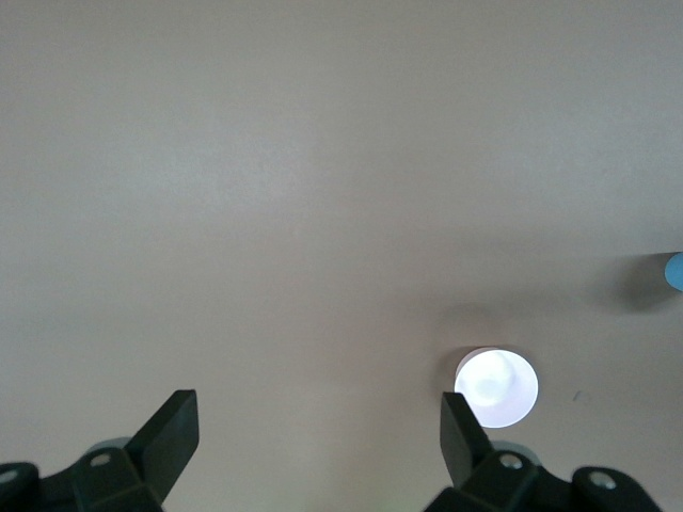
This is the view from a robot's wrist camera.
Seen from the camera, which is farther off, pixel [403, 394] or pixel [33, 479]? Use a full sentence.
Of pixel [403, 394] and pixel [33, 479], the one with the larger depth is pixel [403, 394].
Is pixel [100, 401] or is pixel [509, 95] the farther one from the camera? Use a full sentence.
Of the pair pixel [100, 401] and pixel [509, 95], the one farther out is pixel [100, 401].
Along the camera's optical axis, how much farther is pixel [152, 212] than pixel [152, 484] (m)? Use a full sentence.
Depth-wise, pixel [152, 212] exceeds pixel [152, 484] by 0.494 metres.
